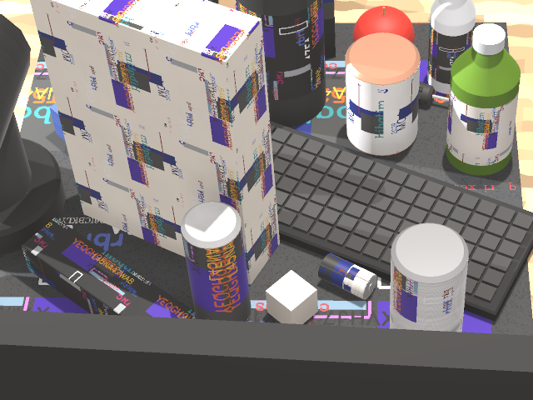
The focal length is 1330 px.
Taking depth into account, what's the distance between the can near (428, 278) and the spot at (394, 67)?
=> 0.269 m
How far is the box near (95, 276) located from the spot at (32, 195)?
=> 0.130 m
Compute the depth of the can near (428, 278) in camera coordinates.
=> 1.119 m
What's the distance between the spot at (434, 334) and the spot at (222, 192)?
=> 0.588 m
